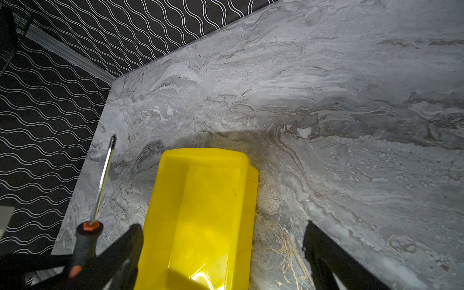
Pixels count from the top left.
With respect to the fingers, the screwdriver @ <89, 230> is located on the left.
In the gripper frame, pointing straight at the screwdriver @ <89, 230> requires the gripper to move down.
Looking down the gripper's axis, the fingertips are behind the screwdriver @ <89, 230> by 60 mm.
